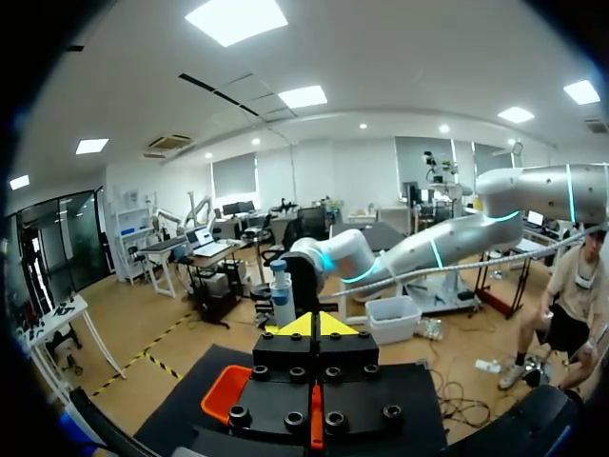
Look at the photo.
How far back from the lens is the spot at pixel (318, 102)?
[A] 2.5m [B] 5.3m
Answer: A
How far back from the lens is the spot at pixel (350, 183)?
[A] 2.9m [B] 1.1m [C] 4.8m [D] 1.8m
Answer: C
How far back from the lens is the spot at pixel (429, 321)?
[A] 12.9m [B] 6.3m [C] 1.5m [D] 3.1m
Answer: C
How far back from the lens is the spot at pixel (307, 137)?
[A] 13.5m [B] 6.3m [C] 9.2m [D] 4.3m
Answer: D
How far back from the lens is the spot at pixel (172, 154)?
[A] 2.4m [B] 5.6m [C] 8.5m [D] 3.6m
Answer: D
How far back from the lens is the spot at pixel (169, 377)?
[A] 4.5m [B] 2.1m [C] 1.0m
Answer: C
